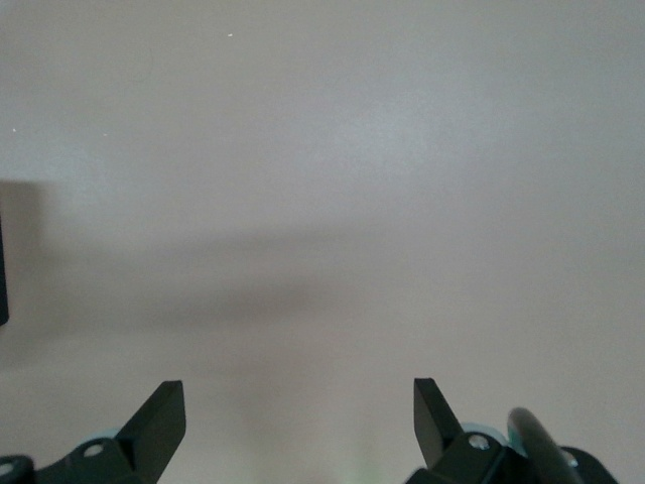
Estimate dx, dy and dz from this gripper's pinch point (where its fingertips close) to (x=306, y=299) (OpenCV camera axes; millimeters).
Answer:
(-18, 31, 465)

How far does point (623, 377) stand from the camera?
63.2 centimetres

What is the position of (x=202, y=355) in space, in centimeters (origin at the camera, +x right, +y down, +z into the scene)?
(-20.6, 18.8, 65.2)

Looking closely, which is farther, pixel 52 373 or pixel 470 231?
pixel 52 373

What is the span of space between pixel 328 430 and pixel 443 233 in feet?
1.269

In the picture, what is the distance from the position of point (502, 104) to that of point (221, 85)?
0.414 metres

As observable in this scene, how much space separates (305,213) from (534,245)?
357 millimetres

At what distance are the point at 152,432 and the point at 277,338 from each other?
53.0cm

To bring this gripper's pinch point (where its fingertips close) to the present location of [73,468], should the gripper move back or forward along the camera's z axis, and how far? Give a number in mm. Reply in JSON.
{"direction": "back", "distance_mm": 66}

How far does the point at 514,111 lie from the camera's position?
1.860ft

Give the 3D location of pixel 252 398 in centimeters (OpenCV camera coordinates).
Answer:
(-12.4, 26.5, 66.3)

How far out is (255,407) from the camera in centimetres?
66.5

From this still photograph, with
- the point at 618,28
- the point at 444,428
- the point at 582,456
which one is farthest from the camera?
the point at 618,28

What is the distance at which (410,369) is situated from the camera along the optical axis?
2.109ft

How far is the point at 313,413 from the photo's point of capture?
2.179 feet

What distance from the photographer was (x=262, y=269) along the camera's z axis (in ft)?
2.043

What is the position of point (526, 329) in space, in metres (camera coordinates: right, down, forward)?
(0.324, 0.138, 0.623)

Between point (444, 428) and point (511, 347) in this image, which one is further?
point (511, 347)

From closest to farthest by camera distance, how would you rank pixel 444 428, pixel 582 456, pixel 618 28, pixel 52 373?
pixel 582 456 < pixel 444 428 < pixel 618 28 < pixel 52 373

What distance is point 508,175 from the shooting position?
0.583 metres

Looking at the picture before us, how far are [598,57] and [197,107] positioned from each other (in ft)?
1.918

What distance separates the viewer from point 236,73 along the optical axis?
572mm

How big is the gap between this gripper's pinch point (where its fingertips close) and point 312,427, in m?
0.566

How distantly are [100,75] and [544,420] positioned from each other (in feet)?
2.948

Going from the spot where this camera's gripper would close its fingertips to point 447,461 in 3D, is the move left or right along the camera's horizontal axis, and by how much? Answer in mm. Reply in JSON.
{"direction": "right", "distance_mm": 43}

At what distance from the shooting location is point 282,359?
649mm

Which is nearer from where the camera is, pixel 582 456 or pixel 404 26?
pixel 582 456
